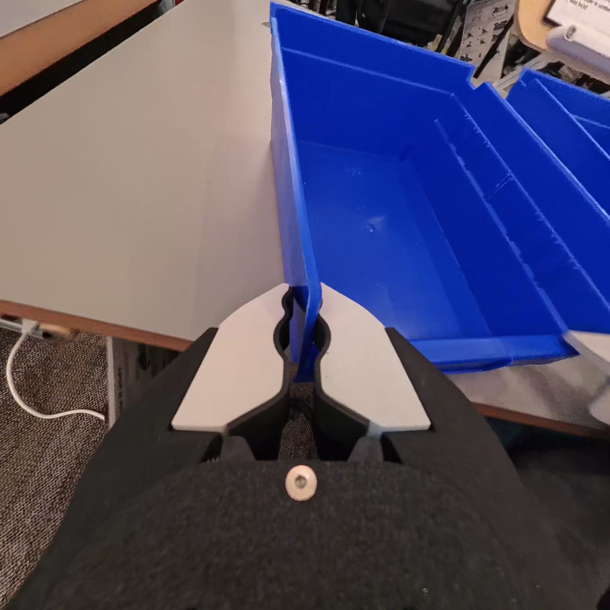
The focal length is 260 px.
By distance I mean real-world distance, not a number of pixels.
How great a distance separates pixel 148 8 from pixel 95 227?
460 millimetres

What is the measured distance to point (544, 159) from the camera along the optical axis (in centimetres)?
19.7

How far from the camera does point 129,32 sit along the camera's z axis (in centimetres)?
36.7

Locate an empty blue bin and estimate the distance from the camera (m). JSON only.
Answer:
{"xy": [379, 204], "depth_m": 0.278}

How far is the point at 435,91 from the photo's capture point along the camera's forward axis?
0.882ft

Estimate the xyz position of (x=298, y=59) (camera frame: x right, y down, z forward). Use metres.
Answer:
(-0.006, -0.228, 0.238)

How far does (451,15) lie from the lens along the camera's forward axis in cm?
142.4

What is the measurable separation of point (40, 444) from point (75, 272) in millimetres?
827

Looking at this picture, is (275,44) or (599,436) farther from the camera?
(599,436)

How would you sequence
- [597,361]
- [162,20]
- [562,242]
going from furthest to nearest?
[162,20], [562,242], [597,361]

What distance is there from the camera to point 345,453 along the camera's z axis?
0.489ft

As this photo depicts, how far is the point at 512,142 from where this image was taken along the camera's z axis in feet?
0.719

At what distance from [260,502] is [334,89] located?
335mm

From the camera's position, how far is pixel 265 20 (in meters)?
0.459

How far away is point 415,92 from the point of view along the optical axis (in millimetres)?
268

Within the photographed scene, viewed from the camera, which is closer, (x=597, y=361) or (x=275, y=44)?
(x=597, y=361)

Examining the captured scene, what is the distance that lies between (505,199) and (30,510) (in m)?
1.084

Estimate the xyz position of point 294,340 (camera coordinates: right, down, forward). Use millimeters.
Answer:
(-6, 19, 140)

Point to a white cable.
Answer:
(10, 379)
